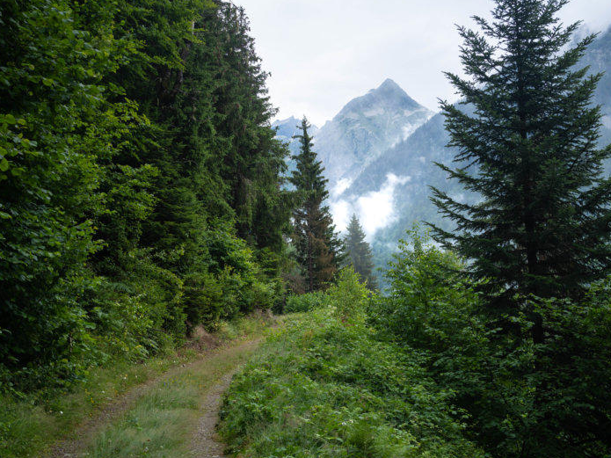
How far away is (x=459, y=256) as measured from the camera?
10.6 meters

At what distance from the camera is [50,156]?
623 cm

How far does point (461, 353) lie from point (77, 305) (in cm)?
890

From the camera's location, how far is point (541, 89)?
10.2 metres

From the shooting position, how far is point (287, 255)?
30.6 m

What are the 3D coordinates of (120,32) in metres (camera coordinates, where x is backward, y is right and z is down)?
(-12.37, -5.98, -6.43)

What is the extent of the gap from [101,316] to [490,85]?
12529 mm

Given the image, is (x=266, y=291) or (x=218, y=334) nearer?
(x=218, y=334)

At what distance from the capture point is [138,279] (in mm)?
12377

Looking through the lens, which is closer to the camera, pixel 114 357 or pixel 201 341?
pixel 114 357

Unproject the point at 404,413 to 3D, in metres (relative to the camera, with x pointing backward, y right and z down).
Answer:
(-6.95, 1.97, 3.63)

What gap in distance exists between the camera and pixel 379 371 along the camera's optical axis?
817cm

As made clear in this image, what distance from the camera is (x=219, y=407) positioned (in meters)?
8.57

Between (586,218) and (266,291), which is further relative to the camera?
(266,291)

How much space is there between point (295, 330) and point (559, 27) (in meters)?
12.9

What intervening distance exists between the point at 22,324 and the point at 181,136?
39.4ft

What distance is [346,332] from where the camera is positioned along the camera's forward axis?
37.5ft

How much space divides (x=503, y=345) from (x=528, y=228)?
11.2 feet

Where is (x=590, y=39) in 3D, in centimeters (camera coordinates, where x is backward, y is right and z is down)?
(-943, 812, -539)

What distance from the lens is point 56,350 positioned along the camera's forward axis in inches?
280

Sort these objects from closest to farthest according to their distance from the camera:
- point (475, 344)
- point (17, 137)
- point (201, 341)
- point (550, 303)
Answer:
point (17, 137), point (550, 303), point (475, 344), point (201, 341)

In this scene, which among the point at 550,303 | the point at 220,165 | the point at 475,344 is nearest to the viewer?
the point at 550,303

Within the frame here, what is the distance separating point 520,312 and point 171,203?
12634 mm
